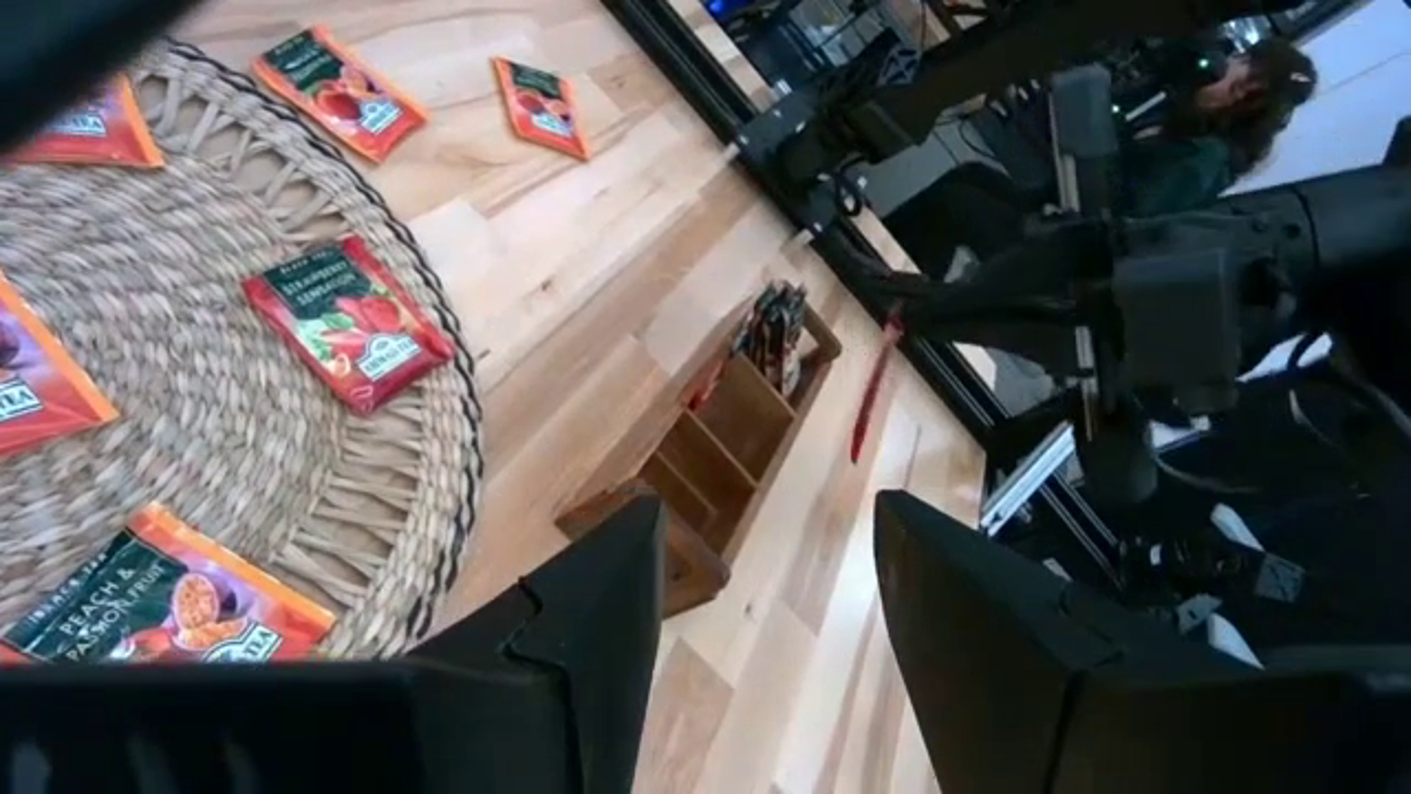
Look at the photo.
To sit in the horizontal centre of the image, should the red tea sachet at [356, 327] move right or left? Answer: right
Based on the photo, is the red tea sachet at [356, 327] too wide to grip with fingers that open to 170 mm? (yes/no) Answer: no
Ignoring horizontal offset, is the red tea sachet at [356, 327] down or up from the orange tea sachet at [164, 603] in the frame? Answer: up
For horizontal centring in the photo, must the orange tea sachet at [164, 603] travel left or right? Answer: right
